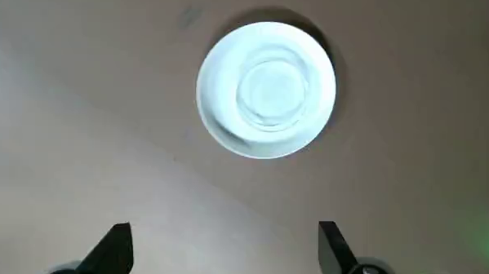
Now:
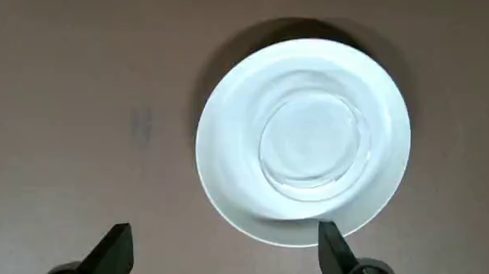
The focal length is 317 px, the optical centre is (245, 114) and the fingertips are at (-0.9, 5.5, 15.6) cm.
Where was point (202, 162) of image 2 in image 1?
[202, 75]
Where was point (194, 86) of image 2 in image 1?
[226, 21]
